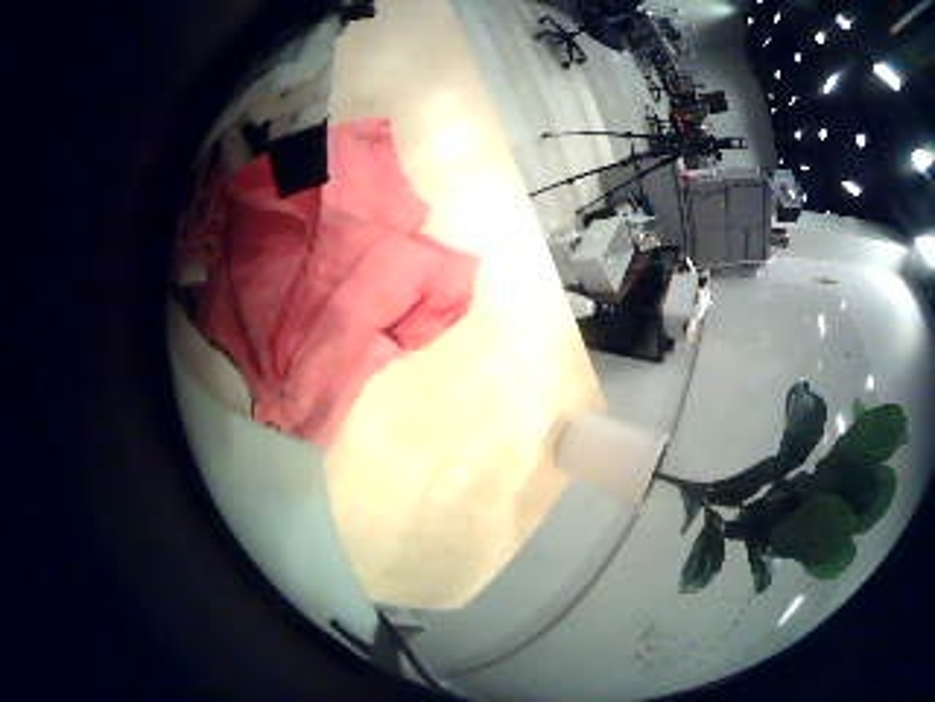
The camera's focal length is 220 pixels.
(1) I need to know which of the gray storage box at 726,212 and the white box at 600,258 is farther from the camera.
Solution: gray storage box
